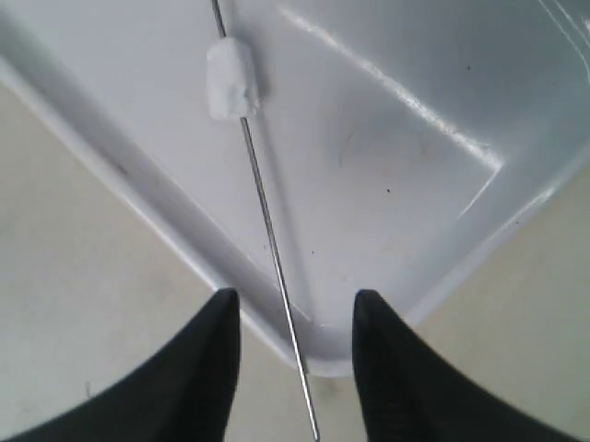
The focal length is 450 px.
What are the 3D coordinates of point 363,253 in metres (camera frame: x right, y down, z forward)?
(0.029, 0.022, 0.190)

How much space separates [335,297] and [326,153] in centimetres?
6.1

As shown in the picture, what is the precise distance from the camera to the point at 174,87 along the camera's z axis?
180 mm

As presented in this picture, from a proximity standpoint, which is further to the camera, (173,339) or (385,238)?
(385,238)

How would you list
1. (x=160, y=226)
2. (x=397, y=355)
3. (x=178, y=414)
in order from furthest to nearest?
(x=160, y=226), (x=397, y=355), (x=178, y=414)

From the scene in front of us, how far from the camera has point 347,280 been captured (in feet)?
0.625

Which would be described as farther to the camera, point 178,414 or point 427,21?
point 427,21

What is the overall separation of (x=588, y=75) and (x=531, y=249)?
0.076 metres

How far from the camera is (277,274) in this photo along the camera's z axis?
18.8cm

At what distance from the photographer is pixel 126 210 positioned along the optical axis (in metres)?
0.184

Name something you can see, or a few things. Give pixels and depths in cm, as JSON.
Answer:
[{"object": "skewer", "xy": [268, 222], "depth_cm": 18.6}]

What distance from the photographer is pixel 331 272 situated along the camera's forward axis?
19.0cm

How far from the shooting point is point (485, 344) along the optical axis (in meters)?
0.200

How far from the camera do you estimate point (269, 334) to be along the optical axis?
18.4 centimetres

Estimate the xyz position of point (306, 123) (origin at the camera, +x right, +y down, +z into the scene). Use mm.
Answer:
(5, -31, 184)

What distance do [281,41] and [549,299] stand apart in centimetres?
15.9

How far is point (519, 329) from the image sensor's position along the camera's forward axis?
200 millimetres

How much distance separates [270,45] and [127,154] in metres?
0.071
